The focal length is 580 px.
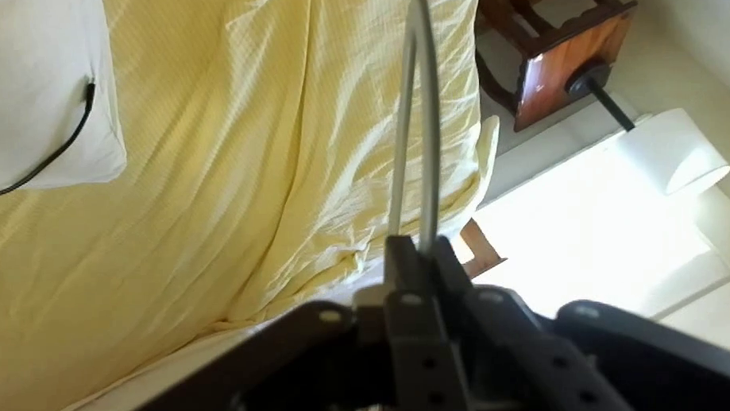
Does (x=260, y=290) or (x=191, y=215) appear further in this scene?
(x=260, y=290)

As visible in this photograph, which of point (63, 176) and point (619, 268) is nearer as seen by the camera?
point (63, 176)

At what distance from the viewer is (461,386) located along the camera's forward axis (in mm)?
94

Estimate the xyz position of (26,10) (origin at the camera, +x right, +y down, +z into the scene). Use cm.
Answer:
(-26.8, -15.5, 44.2)

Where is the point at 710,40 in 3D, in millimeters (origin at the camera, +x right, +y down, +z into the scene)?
(1266, -610, 2263)

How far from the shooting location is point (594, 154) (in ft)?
7.481

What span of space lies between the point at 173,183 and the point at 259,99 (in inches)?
8.77

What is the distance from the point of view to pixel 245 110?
2.969 ft

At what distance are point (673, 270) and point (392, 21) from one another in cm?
166.3

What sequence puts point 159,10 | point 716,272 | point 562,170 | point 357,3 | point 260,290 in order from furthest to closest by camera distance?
point 562,170
point 716,272
point 260,290
point 357,3
point 159,10

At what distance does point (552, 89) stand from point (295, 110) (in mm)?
1427

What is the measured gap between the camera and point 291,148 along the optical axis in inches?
40.89

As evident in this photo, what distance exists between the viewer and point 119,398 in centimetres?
151.4

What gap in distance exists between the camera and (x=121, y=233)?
102.9cm

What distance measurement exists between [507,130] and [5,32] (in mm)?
2032

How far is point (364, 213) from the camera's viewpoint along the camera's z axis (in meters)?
1.397

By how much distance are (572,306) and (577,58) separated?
2.070 metres

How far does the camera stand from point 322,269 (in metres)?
1.554

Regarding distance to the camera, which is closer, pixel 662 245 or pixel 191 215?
pixel 191 215

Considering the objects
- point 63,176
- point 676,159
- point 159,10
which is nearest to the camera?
point 63,176

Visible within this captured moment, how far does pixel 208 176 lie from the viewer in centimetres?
100.4

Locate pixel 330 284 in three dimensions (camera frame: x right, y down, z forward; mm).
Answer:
(-96, 218, 1595)

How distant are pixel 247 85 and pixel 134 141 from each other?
192 millimetres
